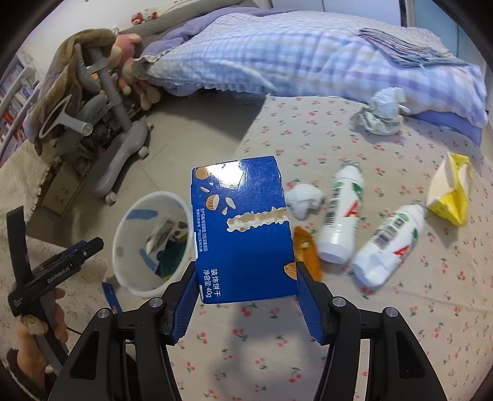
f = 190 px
Operator: Length of the straight line joining the blue biscuit box located at (243, 242) and the white trash bin located at (134, 274)?
Options: 21.1 cm | 30.8 cm | 65.9 cm | 45.1 cm
Robot: 30.8 cm
Operator: 7 cm of clearance, enough for the blue biscuit box?
Options: Yes | No
Robot: Yes
Operator: Which is nearer to us in this shot, the white trash bin or the blue biscuit box?
Options: the blue biscuit box | the white trash bin
Robot: the blue biscuit box
